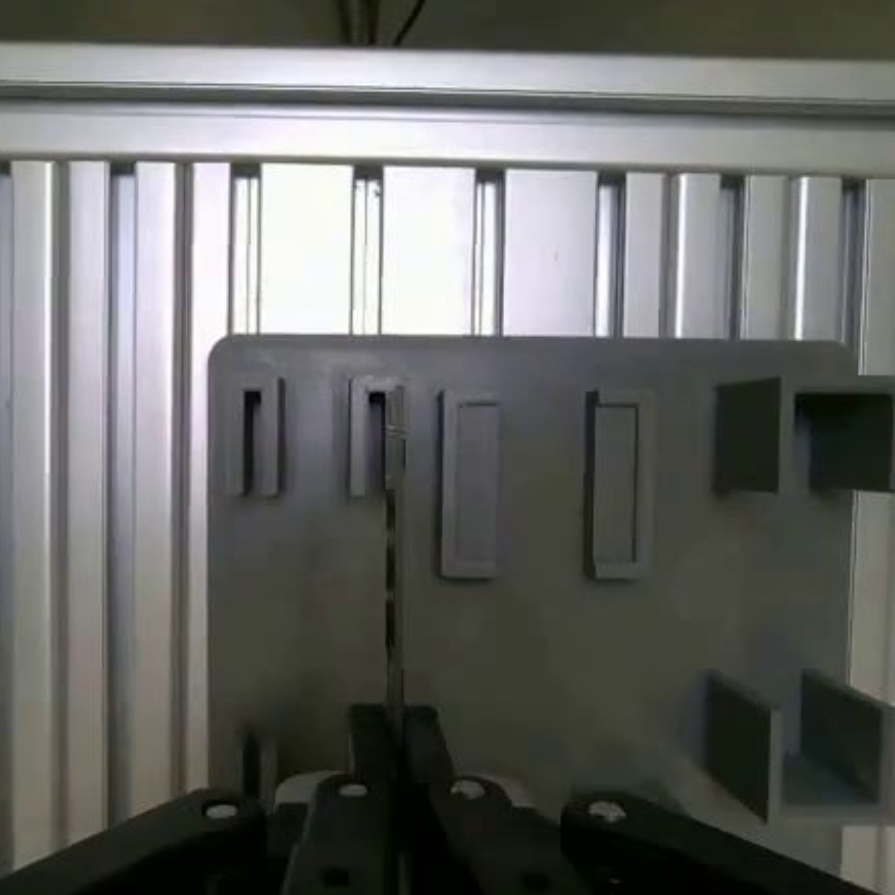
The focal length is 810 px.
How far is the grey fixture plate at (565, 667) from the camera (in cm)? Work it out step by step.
Actual size ≈ 20.6 cm
Edge pixels: (211, 599), (847, 604)
Size in the image = √((847 − 211)² + (604 − 599)²) = 636 px
Distance = focal length × actual size ÷ size in the image = 810 × 20.6 ÷ 636 = 26.2 cm
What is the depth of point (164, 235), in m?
0.259
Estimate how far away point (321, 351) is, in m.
0.254
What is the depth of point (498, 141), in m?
0.260
